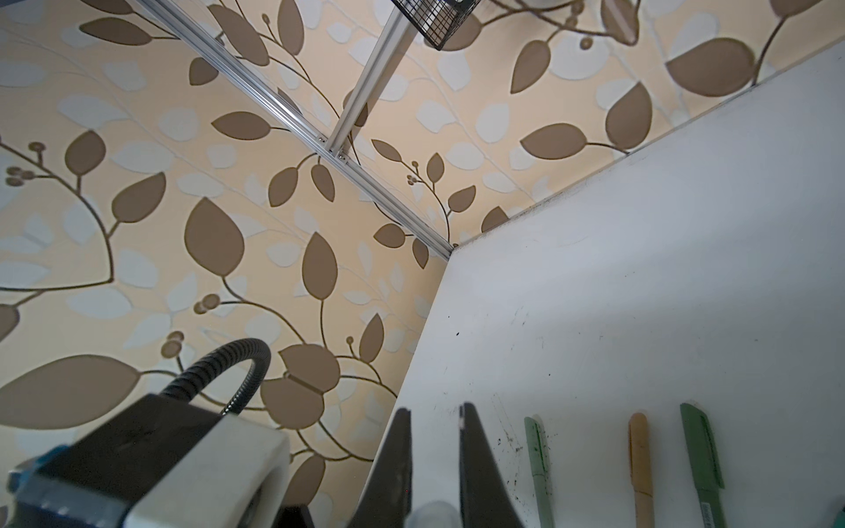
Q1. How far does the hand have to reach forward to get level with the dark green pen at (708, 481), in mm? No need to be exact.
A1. 68 mm

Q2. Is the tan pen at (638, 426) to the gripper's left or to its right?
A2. right

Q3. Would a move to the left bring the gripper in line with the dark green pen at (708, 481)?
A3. no

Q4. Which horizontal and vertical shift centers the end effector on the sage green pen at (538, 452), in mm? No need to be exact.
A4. 121 mm to the right / 243 mm down

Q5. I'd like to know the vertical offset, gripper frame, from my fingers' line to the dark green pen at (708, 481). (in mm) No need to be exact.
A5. 150 mm down

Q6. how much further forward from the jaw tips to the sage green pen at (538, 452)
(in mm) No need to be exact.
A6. 146 mm

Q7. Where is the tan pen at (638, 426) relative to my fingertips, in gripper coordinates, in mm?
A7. 189 mm to the right / 161 mm down / 117 mm forward

